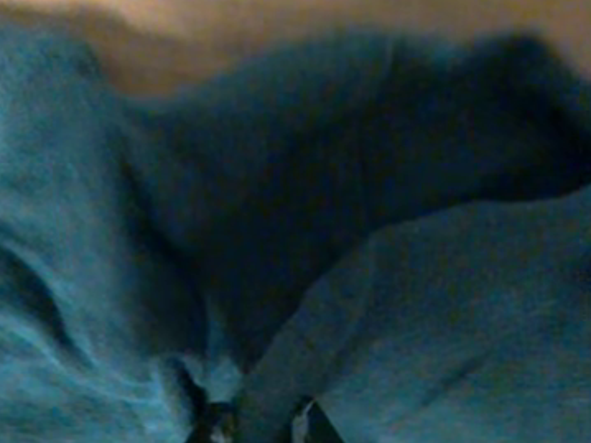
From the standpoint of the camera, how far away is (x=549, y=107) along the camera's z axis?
0.118 meters

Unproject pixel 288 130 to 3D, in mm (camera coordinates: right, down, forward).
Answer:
(-2, -18, 111)

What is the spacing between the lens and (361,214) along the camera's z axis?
0.383 feet

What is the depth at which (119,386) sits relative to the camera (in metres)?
0.111

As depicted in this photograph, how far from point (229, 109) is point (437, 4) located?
4.7 centimetres

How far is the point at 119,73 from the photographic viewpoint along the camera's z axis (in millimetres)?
106

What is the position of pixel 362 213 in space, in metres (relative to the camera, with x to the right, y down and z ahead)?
(0.014, -0.002, 0.117)

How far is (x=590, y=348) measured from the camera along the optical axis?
12.8cm

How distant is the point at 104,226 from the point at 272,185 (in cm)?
3.6

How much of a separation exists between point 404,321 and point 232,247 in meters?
0.041

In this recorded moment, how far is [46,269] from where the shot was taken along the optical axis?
0.107m

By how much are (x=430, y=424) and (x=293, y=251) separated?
5.2 centimetres

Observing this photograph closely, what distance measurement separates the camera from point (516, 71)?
0.380 ft

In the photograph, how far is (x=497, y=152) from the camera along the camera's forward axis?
4.65 inches

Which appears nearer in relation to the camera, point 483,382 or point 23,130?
point 23,130

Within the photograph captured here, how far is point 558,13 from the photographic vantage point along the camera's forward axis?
0.380 ft

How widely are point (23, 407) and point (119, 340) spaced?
0.028 metres

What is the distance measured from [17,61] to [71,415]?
75mm

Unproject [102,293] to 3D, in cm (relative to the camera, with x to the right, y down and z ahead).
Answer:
(-4.0, 1.5, 10.7)
